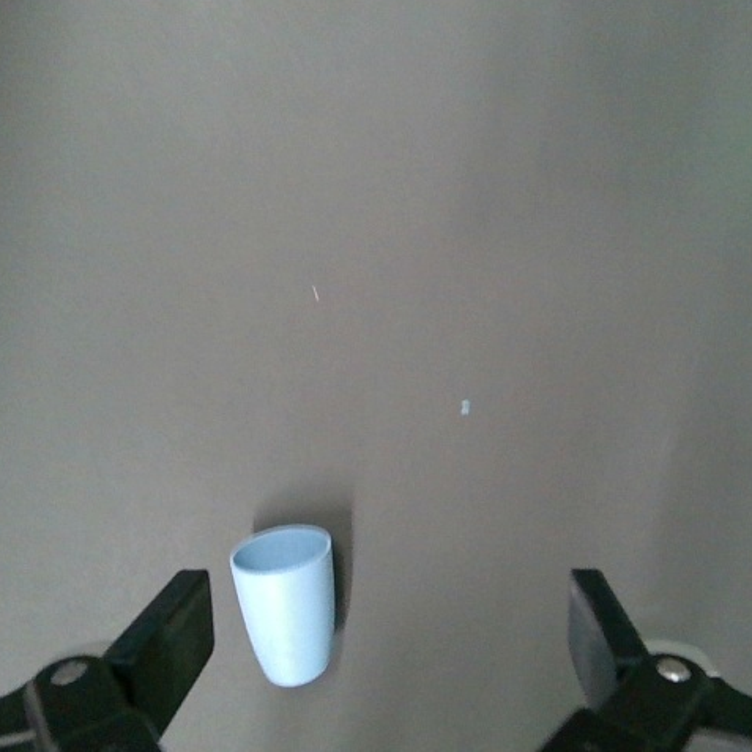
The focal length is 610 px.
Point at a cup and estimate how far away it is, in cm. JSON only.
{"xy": [284, 603], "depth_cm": 47.0}
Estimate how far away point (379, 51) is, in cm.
50.0
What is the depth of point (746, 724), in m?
0.098
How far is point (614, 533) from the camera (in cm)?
57.2
